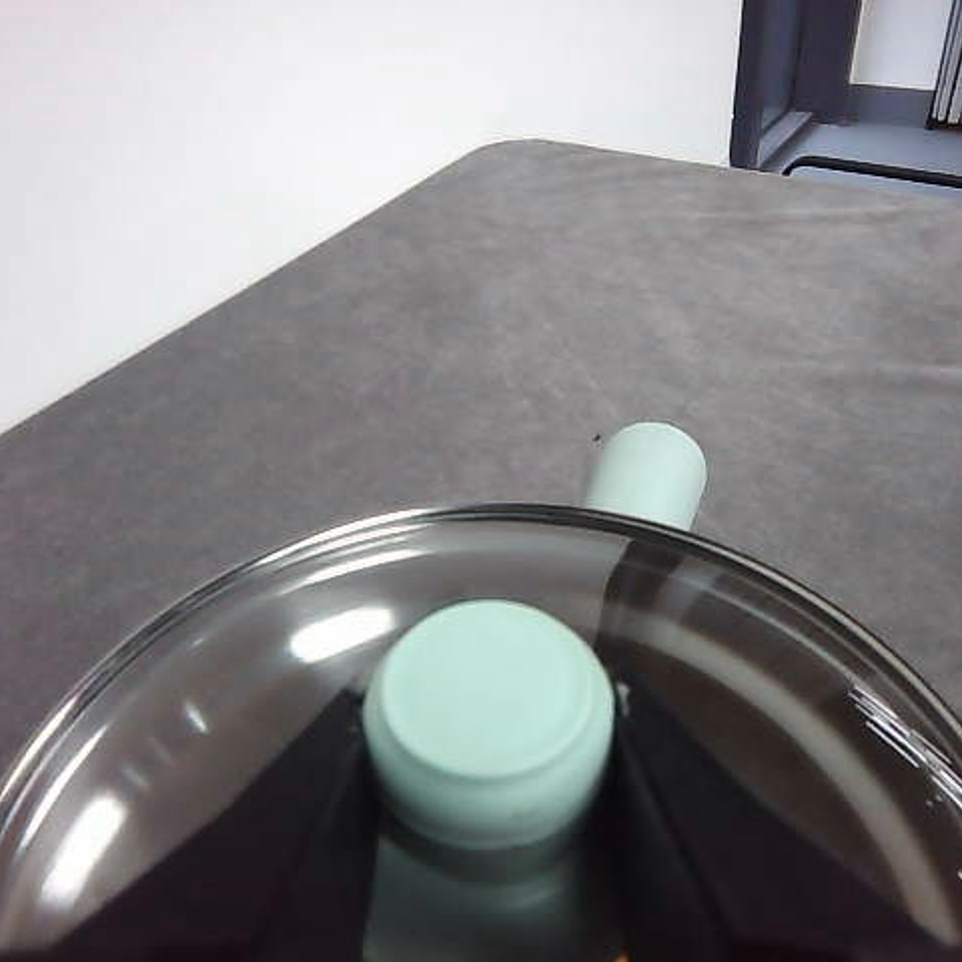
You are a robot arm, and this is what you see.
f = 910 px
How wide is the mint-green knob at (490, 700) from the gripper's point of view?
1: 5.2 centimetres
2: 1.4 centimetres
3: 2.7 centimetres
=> 3
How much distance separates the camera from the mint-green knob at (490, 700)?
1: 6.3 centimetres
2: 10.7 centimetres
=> 2
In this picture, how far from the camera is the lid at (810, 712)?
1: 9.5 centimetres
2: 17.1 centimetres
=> 2
